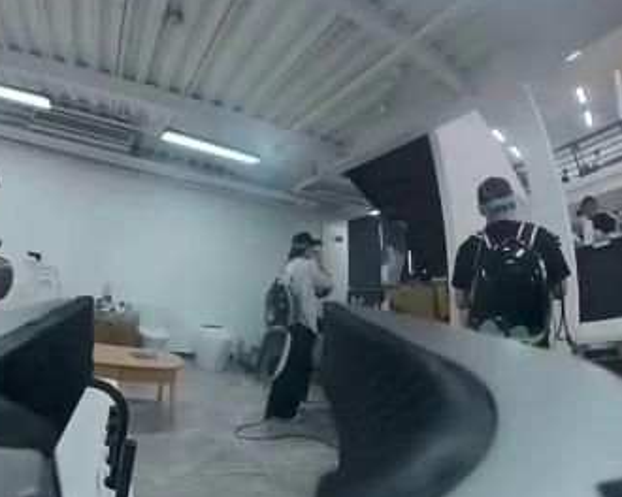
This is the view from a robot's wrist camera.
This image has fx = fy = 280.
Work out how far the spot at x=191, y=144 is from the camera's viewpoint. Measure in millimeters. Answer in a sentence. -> Measured from the camera, the spot at x=191, y=144 is 2612 mm away.
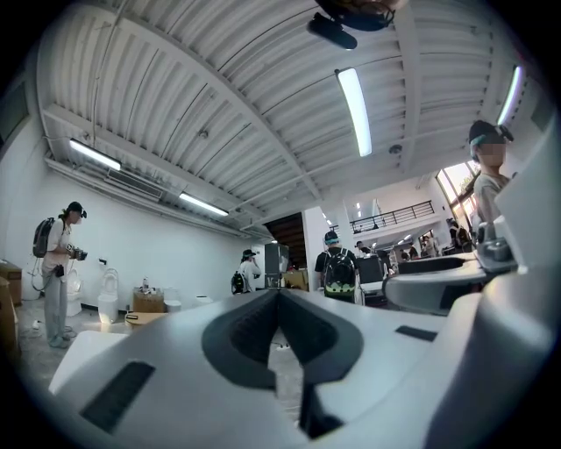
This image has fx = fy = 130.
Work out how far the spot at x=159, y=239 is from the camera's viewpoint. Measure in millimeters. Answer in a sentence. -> Measured from the camera, the spot at x=159, y=239 is 2567 mm away.
